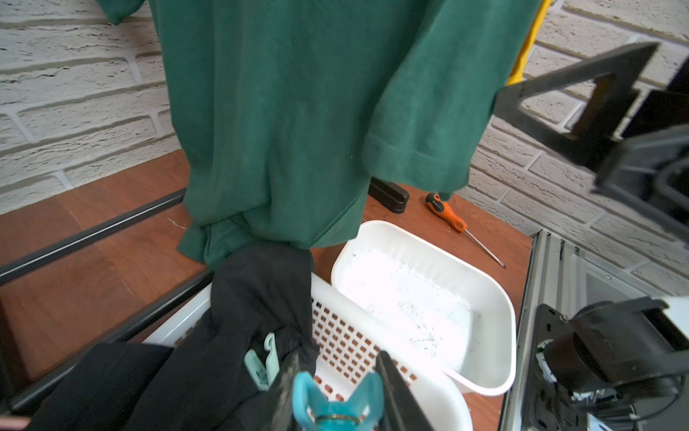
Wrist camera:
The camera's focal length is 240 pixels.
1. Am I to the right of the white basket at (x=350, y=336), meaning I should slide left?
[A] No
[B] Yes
A
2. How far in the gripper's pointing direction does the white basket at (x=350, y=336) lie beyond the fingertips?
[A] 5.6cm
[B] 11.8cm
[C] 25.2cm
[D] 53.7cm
B
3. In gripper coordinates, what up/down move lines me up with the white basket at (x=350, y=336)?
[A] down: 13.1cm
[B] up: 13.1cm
A
